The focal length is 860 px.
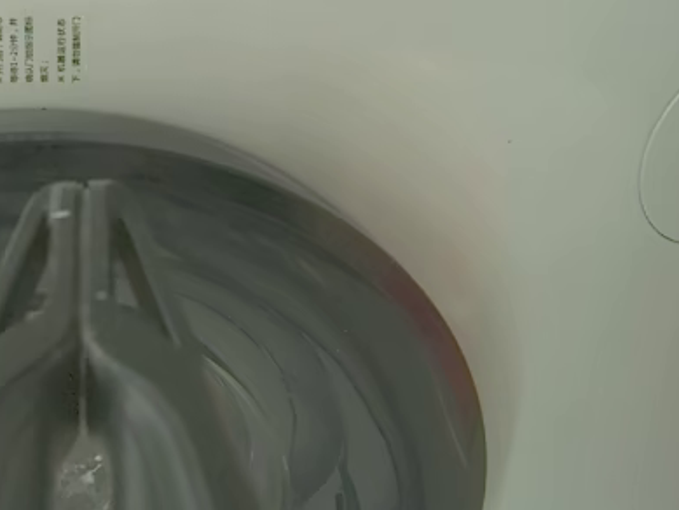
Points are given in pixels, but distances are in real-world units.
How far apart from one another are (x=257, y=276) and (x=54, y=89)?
0.413 feet

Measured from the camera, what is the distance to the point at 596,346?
21.84 inches

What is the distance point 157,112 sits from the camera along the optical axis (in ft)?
1.28

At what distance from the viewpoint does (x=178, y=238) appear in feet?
1.20

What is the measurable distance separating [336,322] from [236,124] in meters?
0.11

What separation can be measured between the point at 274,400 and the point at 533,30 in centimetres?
22.5

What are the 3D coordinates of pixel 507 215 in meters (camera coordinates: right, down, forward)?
(0.086, -0.022, 0.491)

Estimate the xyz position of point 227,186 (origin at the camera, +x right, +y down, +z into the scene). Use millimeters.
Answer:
(-49, -31, 379)

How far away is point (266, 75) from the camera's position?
40.6cm

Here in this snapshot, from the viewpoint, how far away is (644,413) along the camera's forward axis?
0.59 m

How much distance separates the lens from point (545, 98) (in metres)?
0.47

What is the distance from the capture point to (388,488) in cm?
49.6

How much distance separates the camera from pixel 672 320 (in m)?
0.57

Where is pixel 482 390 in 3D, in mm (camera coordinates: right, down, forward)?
(78, 76, 534)

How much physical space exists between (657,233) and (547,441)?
0.14 m

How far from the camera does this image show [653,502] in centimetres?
63.6

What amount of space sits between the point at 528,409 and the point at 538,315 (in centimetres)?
6.4
